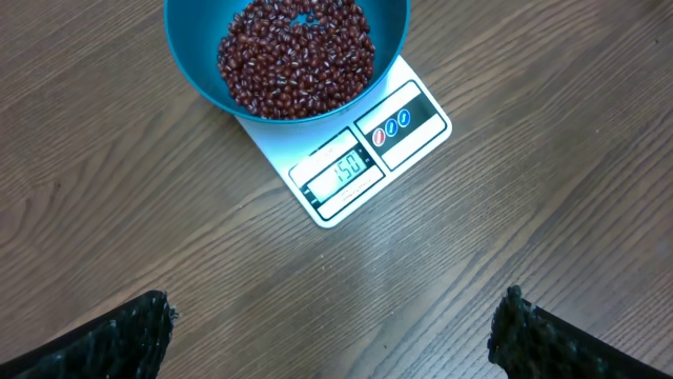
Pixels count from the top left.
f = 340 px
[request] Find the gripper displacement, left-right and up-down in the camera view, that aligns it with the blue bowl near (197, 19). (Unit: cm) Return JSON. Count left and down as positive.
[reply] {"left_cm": 10.6, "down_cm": -7.6}
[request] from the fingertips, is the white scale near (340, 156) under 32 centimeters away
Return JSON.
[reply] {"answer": true}
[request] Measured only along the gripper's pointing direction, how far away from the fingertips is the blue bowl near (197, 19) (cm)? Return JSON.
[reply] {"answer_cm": 21.7}
